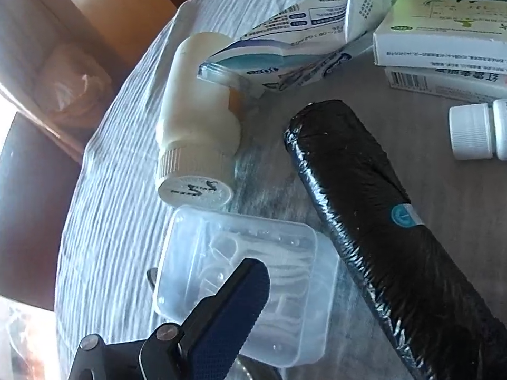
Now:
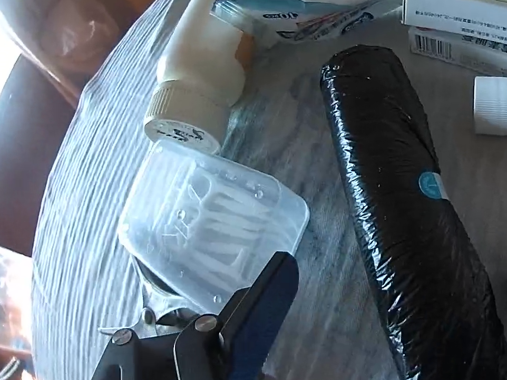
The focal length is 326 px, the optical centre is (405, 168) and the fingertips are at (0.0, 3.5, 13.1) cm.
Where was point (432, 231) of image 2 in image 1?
[413, 255]
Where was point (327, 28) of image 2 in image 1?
[309, 73]
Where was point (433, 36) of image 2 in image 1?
[407, 71]
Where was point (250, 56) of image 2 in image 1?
[241, 108]
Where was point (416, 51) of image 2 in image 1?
[395, 86]
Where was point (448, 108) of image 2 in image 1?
[427, 140]
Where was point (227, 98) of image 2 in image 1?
[230, 148]
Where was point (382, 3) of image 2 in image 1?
[357, 44]
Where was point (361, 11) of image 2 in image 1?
[338, 53]
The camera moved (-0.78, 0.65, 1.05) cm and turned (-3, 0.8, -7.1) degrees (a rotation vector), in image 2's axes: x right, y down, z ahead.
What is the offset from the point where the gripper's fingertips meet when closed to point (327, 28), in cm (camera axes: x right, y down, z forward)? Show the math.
Match in image 1: (309, 73)
Lens distortion: too large to triangulate
Depth by eye ≈ 15.9 cm
Right of the camera ≈ -4.2 cm
Down from the camera ≈ -7.5 cm
Offset = (right, down, depth) - fingertips = (-4.2, -7.5, 15.9) - (0.0, 3.5, 13.1) = (-4.2, -11.0, 2.8) cm
Would closing now pinch that exact spot? no
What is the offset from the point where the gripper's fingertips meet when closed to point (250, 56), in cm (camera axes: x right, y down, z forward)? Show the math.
Match in image 1: (241, 108)
Lens distortion: too large to triangulate
Depth by eye ≈ 15.5 cm
Right of the camera ≈ -8.4 cm
Down from the camera ≈ -6.0 cm
Offset = (right, down, depth) - fingertips = (-8.4, -6.0, 15.5) - (0.0, 3.5, 13.1) = (-8.4, -9.5, 2.4) cm
Would closing now pinch that exact spot? no
